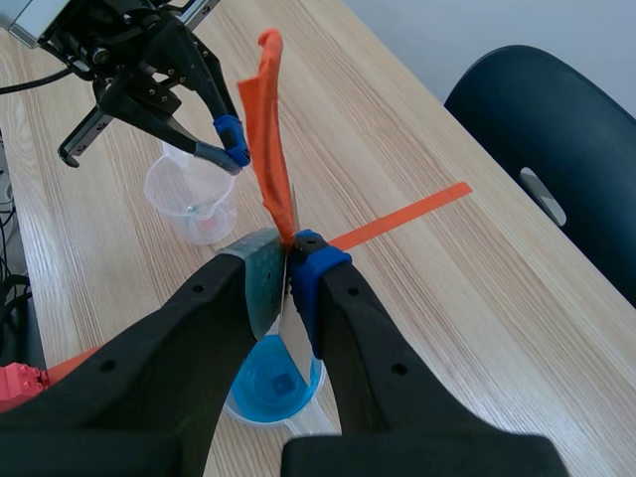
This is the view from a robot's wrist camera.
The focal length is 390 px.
the point at (501, 159) vs the point at (441, 313) farther - the point at (501, 159)
the point at (490, 160) vs the point at (59, 288) farther - the point at (490, 160)
the point at (135, 185) vs the point at (474, 96) farther - the point at (474, 96)
range the point at (59, 288) to the point at (501, 159) - 63.6 cm
depth to the point at (562, 187) - 55.4 cm
